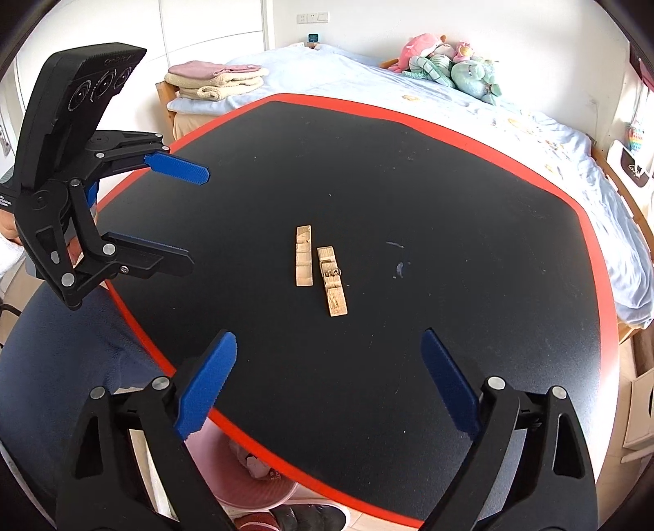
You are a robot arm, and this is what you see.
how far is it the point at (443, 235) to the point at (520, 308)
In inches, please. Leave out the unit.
3.9
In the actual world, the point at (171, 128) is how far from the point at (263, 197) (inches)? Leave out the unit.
39.7
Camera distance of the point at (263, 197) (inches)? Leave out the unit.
9.7
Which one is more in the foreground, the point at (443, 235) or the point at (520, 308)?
point at (520, 308)
